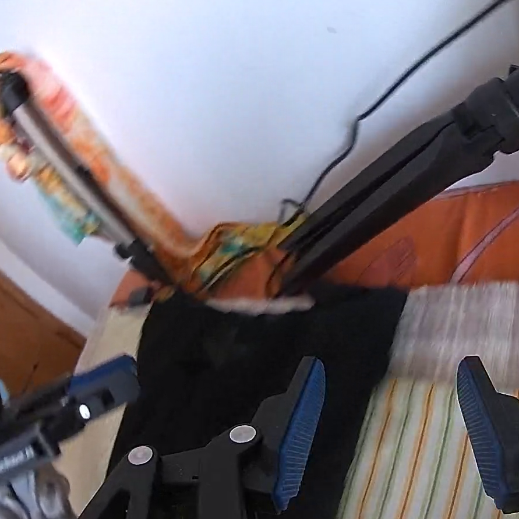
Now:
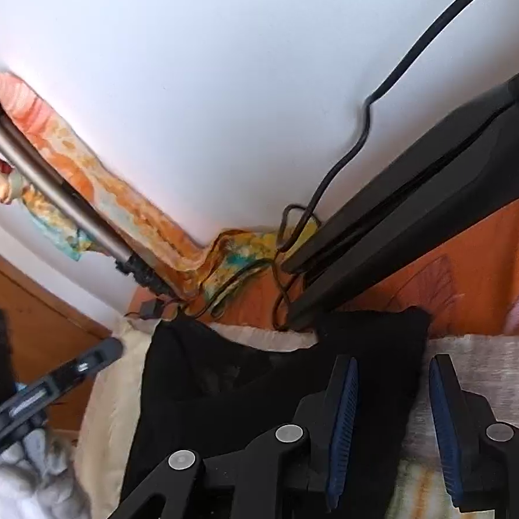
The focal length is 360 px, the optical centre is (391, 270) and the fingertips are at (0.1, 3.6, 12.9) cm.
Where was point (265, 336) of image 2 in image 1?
[259, 305]
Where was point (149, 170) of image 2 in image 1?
[161, 164]
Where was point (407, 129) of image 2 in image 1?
[385, 141]
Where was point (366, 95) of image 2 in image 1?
[356, 114]
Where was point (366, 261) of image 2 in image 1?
[346, 234]
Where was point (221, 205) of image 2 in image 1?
[219, 201]
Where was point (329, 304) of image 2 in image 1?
[318, 270]
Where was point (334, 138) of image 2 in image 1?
[327, 146]
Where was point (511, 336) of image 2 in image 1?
[454, 284]
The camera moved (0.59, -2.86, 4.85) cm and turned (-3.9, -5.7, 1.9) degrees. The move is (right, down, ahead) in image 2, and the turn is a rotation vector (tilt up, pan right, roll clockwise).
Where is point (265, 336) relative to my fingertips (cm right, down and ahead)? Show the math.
Match in image 1: (259, 305)
Lens distortion: small
Corrected for the turn = (259, 305) rotated by (3.9, 5.7, -1.9) degrees = (300, 283)
Shift in y = 283 - 336 = -53 px
Pixels from centre = 283 - 270 = 13 px
Depth = (focal length * move down - pixels from centre * move ahead) / shift = (360 * (-2.86) - 13 * 4.85) / (-53) = (-1029.6 - 63.05) / (-53) = -1092.65 / (-53) = 20.6 cm
Right of the camera ≈ -7.6 cm
Down from the camera ≈ 4.0 cm
From the fingertips = (right, down, depth) - fingertips = (-7.6, 4.0, 20.6) - (0.1, 3.6, 12.9) = (-7.7, 0.4, 7.7) cm
Between the fingers? no
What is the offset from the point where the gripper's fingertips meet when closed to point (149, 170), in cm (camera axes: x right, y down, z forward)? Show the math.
Match in image 1: (161, 164)
Lens distortion: noticeable, but triangulation still works here
Corrected for the turn = (161, 164) rotated by (3.9, 5.7, -1.9) degrees = (201, 151)
Shift in x = 201 - 149 = 52 px
Pixels from centre = 201 - 391 = -190 px
Depth = (focal length * move right - pixels from centre * move ahead) / shift = (360 * 0.59 - (-190) * 4.85) / 52 = (212.4 - (-921.5)) / 52 = 1133.9 / 52 = 21.8 cm
Right of the camera ≈ -18.2 cm
Down from the camera ≈ -7.5 cm
From the fingertips = (right, down, depth) - fingertips = (-18.2, -7.5, 21.8) - (0.1, 3.6, 12.9) = (-18.3, -11.1, 8.9) cm
Between the fingers? no
